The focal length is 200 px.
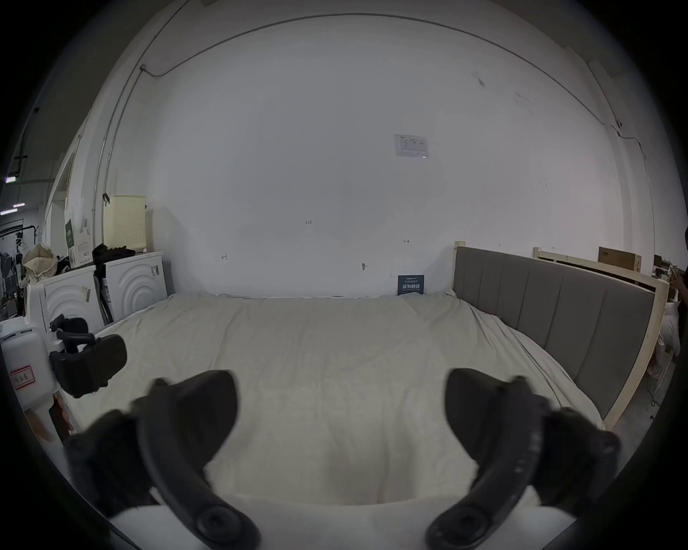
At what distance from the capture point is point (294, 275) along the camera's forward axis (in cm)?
128.5

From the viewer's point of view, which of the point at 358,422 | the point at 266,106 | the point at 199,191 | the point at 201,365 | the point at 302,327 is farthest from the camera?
the point at 199,191

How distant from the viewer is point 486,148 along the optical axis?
3.439 ft

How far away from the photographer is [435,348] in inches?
22.85

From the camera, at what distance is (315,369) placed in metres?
0.524

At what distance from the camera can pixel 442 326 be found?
719 mm

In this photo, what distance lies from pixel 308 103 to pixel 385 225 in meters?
1.012

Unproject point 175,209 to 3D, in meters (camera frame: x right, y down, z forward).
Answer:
(-1.383, -0.544, 1.232)

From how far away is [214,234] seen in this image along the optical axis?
49.54 inches

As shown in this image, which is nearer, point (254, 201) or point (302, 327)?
point (302, 327)

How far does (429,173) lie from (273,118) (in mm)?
1122

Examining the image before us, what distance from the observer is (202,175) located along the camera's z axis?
117.3 cm

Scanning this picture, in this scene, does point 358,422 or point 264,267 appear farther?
point 264,267

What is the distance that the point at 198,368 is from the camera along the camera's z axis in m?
0.467

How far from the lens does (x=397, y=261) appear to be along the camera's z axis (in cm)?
124.3

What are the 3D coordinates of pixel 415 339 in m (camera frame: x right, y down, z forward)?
(0.245, 0.222, 0.651)

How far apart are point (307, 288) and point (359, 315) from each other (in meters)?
0.501

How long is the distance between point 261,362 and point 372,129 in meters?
1.386

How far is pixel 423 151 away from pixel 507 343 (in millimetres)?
1187

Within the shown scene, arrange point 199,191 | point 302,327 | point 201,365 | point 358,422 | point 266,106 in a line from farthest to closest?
point 199,191, point 266,106, point 302,327, point 201,365, point 358,422

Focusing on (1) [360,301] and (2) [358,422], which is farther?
(1) [360,301]

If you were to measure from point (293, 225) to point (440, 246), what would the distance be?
94.9 cm

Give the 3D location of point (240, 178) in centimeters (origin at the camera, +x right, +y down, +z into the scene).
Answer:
(-70.6, -66.5, 117.7)
